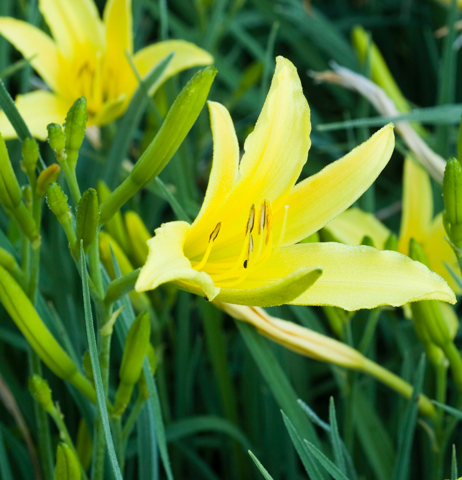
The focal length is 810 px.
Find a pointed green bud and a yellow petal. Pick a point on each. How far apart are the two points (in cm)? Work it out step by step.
Pointed green bud: pixel (164, 140), depth ≈ 25.1 cm
Yellow petal: pixel (354, 275), depth ≈ 25.1 cm
Gap in the image plane ≈ 7.2 cm
Depth gap = 25.1 - 25.1 = 0.0 cm
Distance = √(gap in the image plane² + depth gap²) = √(7.2² + 0.0²) = 7.2 cm
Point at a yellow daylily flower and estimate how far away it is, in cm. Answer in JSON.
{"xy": [282, 217], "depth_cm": 27.1}
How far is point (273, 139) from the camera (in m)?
0.26
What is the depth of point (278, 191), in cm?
26.7
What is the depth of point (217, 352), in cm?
38.1
